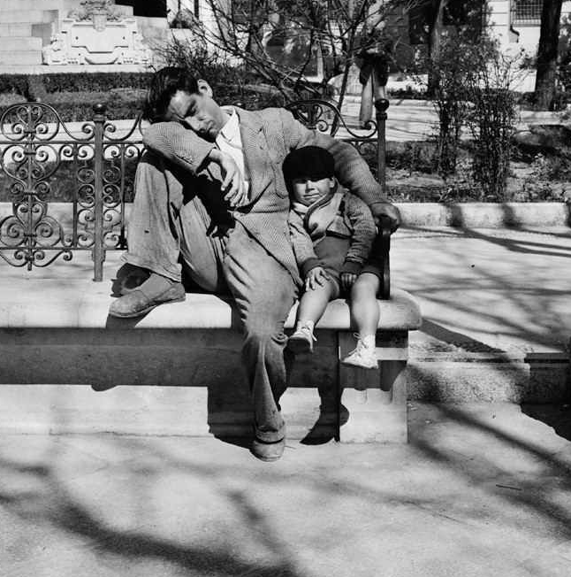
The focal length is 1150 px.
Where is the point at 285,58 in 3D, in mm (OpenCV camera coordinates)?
(-8, -4126, 20626)

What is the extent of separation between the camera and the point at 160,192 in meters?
5.03

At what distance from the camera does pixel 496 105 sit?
454 inches

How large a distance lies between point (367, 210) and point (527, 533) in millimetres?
1590

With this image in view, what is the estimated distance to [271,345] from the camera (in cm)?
464

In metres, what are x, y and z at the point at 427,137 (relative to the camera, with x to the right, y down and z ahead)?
(1.67, -1.77, 13.52)

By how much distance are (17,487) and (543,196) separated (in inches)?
321

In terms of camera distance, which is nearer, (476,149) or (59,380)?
(59,380)

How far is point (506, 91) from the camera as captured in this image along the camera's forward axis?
38.0 ft

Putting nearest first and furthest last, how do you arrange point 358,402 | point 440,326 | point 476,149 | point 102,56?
point 358,402 → point 440,326 → point 476,149 → point 102,56

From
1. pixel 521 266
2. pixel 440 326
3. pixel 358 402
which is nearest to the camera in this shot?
pixel 358 402

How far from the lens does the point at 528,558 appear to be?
3867mm

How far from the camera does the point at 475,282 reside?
782cm

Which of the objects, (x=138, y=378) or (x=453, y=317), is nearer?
(x=138, y=378)

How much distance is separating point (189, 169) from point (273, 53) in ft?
87.0

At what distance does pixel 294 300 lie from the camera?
4.83m

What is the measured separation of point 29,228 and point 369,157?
7.70 m

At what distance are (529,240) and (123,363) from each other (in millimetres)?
5537

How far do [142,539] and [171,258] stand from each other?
139cm

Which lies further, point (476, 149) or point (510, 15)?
point (510, 15)

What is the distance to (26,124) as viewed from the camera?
561 cm

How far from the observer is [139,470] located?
4.70m

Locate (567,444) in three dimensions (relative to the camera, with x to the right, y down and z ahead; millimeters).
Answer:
(1218, 673, 4985)
